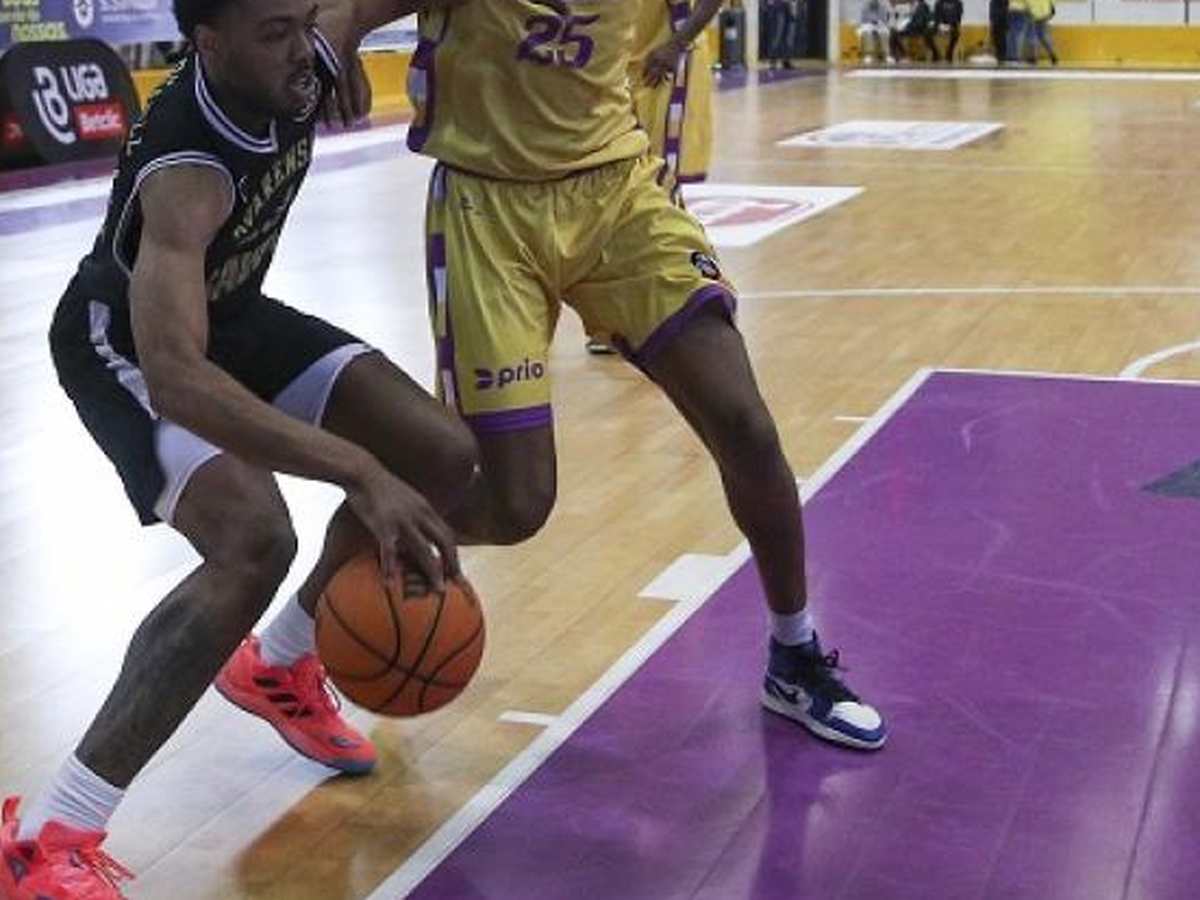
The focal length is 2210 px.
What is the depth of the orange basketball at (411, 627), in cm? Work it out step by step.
Edges: (316, 636), (486, 636)
Physical span ≈ 27.1 cm
Apparent span = 486 - 316 = 170 px
Distance = focal length · physical span / apparent span = 2210 · 27.1 / 170 = 352.3 cm
